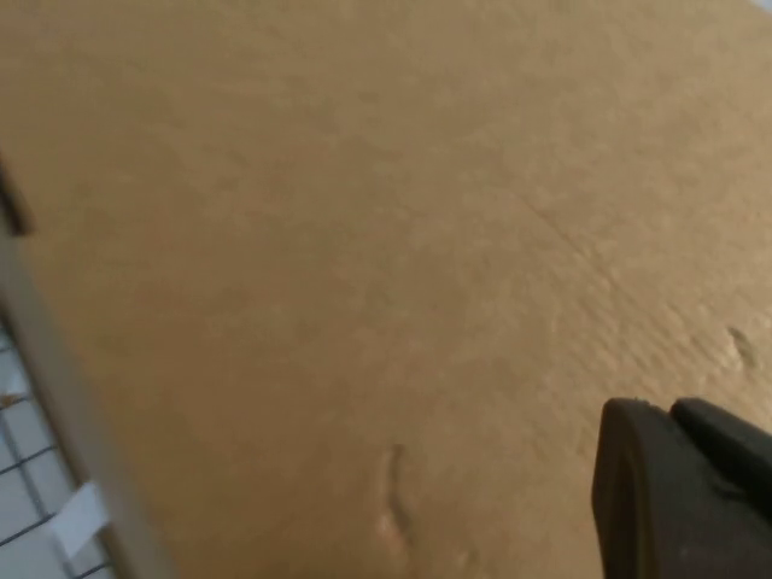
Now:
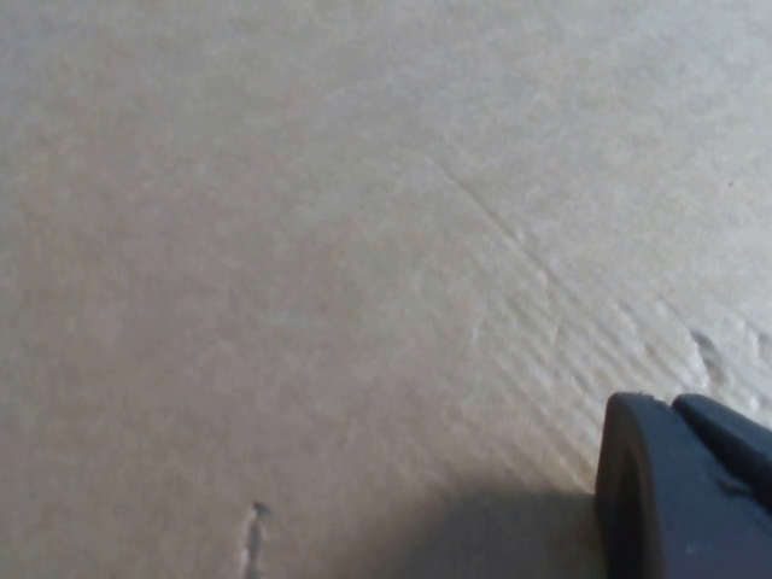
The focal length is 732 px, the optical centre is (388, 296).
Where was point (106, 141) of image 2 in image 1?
[268, 184]
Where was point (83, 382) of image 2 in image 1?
[268, 354]
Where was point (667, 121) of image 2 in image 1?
[706, 164]
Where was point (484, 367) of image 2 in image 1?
[561, 351]
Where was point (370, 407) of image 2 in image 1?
[475, 377]
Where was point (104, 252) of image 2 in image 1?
[274, 264]
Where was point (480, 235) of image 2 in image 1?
[555, 253]
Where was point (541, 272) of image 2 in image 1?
[604, 281]
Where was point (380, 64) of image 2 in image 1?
[470, 122]
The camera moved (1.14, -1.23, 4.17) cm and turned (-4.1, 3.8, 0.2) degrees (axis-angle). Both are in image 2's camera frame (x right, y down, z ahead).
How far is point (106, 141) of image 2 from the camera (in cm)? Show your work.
Match in image 1: (268, 184)
Lens distortion: small
With the camera's turn undone = (268, 184) rotated by (4.1, -3.8, -0.2) degrees = (215, 128)
Disparity in x = 215 − 106 = 109 px
Pixels from centre = 215 − 388 = -173 px
Depth = (focal length × move right − pixels from centre × move ahead) / disparity = (732 × 1.14 − (-173) × 4.17) / 109 = (834.48 − (-721.41)) / 109 = 1555.89 / 109 = 14.3 cm
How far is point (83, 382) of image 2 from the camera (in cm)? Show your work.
Match in image 1: (268, 354)
Lens distortion: small
With the camera's turn undone = (268, 354) rotated by (4.1, -3.8, -0.2) degrees = (218, 302)
Disparity in x = 218 − 83 = 135 px
Pixels from centre = 218 − 388 = -170 px
Depth = (focal length × move right − pixels from centre × move ahead) / disparity = (732 × 1.14 − (-170) × 4.17) / 135 = (834.48 − (-708.9)) / 135 = 1543.38 / 135 = 11.4 cm
